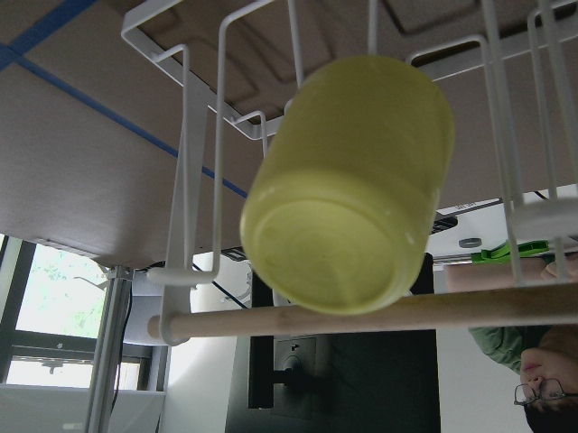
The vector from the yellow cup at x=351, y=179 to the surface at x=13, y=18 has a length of 0.252 m.
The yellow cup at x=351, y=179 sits 0.103 m from the camera.
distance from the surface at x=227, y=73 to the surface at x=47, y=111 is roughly 0.156 m
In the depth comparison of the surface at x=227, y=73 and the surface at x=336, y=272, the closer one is the surface at x=336, y=272.
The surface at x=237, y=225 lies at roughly 0.560 m from the camera.
